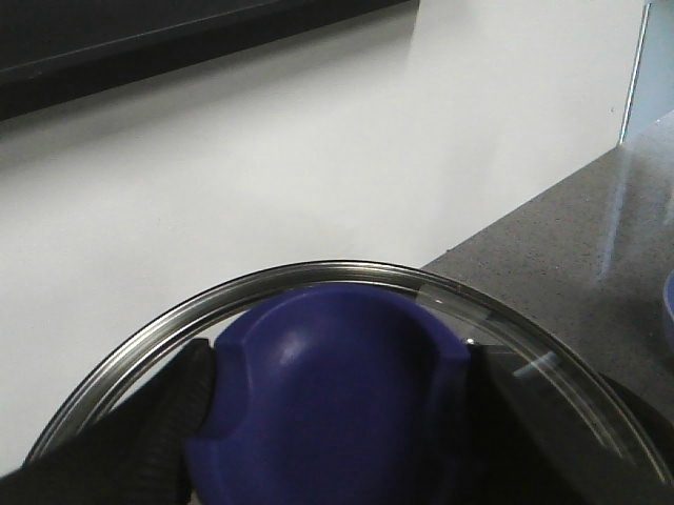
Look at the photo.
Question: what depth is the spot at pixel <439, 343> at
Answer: 10.7 cm

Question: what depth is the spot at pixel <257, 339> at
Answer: 10.8 cm

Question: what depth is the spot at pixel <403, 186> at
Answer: 51.4 cm

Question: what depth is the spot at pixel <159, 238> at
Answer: 37.4 cm

